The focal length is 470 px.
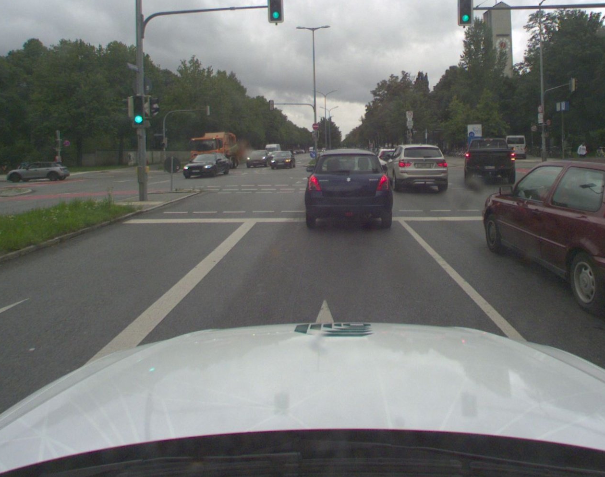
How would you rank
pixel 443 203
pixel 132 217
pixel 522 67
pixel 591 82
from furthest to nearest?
pixel 522 67 → pixel 591 82 → pixel 443 203 → pixel 132 217

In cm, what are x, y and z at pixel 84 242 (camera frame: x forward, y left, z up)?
(814, 361, -2)

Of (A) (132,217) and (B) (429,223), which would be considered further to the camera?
(A) (132,217)

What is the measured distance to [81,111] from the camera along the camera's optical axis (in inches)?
1859

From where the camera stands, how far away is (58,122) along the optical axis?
47.7 metres

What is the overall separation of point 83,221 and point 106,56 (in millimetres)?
50155

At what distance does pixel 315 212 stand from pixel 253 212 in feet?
10.3

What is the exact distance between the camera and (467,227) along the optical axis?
28.8ft

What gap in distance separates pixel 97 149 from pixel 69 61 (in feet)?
36.2

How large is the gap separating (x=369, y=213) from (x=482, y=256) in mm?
2306

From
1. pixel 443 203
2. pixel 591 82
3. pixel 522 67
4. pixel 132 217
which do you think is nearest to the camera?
pixel 132 217

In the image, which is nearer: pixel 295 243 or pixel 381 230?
pixel 295 243

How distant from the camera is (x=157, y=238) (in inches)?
330

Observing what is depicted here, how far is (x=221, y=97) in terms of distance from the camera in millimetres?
52310

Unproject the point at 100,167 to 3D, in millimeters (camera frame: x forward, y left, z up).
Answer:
(52203, 22253, 7911)

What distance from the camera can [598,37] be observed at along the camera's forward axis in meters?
42.8

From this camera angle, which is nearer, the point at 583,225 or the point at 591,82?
the point at 583,225

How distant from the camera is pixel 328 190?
8.35 meters

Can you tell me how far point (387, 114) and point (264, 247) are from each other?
50285 mm

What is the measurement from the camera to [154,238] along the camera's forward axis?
331 inches

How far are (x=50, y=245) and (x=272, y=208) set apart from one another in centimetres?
528

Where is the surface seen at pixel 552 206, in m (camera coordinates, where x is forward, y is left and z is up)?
(4.85, -2.67, 0.34)

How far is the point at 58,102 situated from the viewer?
48.6m
